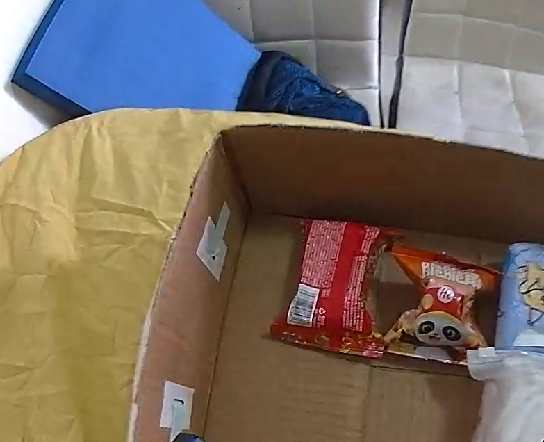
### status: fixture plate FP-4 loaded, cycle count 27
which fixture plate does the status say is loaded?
FP-4

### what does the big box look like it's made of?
it looks like it's made of brown cardboard.

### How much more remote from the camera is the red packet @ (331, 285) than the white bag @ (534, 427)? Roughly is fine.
approx. 10 cm

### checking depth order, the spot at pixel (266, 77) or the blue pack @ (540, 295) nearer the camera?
the blue pack @ (540, 295)

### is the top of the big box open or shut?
open

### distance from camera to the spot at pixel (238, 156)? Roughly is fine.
approx. 31 cm

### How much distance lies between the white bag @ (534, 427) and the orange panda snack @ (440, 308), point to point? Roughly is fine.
approx. 10 cm

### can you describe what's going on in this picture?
a cardboard box holds a few packaged items, including a red packet, an orange one with a panda face, a light blue pack and a whitish plastic bag. the box sits on a yellowish cloth. behind it there's a flat blue object, some dark blue bunched-up material and pale quilted panels.

